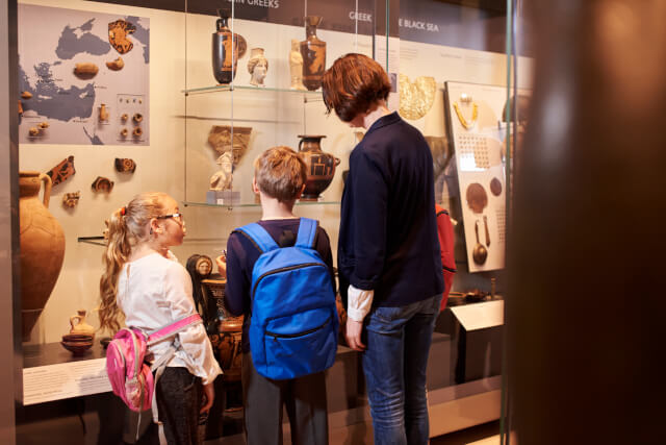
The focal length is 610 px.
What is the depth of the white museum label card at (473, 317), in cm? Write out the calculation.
Edge pixels: (450, 310), (503, 302)
Actual size: about 32.0 cm
Apparent size = sqrt((503 - 450)^2 + (310 - 302)^2) = 54 px
Distance = focal length * actual size / apparent size = 610 * 32.0 / 54 = 361.5 cm
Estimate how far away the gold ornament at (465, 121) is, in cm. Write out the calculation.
Edge pixels: (471, 104), (471, 128)
Actual size: about 14.7 cm
Apparent size = 128 - 104 = 24 px
Distance = focal length * actual size / apparent size = 610 * 14.7 / 24 = 373.6 cm
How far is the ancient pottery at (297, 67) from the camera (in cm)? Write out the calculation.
Edge pixels: (294, 39), (297, 89)
Actual size: about 25.5 cm
Apparent size = sqrt((297 - 294)^2 + (89 - 39)^2) = 50 px
Distance = focal length * actual size / apparent size = 610 * 25.5 / 50 = 311.1 cm
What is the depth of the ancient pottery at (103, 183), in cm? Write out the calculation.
Edge pixels: (91, 185), (114, 185)
Actual size: about 9.9 cm
Apparent size = 114 - 91 = 23 px
Distance = focal length * actual size / apparent size = 610 * 9.9 / 23 = 262.6 cm
